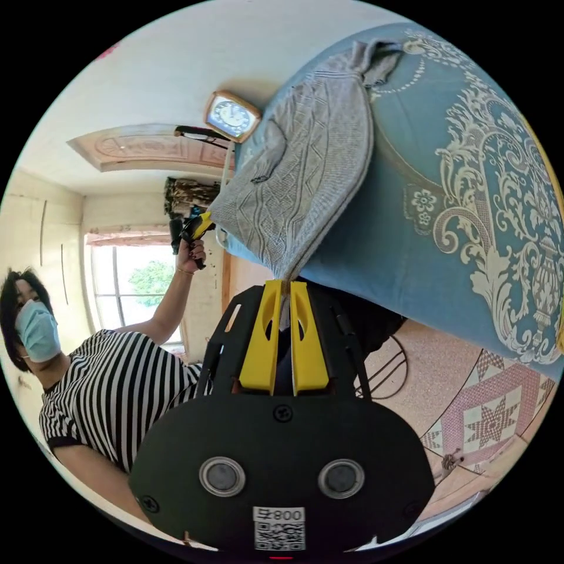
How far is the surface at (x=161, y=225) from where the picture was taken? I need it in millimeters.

2156 millimeters.

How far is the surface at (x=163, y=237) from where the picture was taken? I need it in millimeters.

2210 millimeters.

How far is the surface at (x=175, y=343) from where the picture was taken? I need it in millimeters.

2938 millimeters.

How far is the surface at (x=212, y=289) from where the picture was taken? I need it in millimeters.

2899 millimeters.

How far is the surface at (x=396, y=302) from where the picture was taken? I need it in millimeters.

229 millimeters.

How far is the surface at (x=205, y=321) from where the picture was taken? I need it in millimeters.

3008 millimeters.

